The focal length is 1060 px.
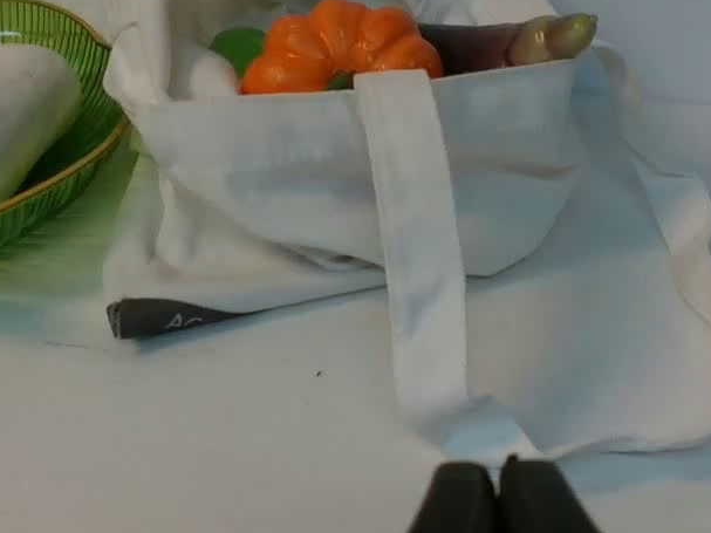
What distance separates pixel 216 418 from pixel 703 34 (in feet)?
1.096

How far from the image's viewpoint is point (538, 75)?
399 millimetres

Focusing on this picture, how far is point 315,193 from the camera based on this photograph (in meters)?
0.392

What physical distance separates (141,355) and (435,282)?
11.1cm

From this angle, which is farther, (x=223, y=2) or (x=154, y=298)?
(x=223, y=2)

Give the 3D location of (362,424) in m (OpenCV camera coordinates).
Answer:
(0.002, 0.053, 0.354)

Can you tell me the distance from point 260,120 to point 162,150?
3.7cm

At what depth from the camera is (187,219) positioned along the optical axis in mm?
407

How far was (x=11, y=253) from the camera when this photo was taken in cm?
42.4

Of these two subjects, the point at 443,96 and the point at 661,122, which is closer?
the point at 443,96

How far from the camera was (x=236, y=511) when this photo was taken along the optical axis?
324mm

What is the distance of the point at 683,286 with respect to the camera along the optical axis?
419 mm

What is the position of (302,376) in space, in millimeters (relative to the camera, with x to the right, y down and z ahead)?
(-18, 38, 373)

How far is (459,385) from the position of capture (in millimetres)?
337

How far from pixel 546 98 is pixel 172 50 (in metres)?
0.142

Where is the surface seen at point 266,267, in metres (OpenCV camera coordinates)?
(-0.034, 0.000, 0.406)

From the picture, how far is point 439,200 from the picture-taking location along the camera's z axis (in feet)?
1.125

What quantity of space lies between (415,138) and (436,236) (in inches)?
1.30

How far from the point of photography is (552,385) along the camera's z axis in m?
0.372

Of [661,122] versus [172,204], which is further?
[661,122]

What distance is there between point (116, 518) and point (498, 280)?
0.580 ft
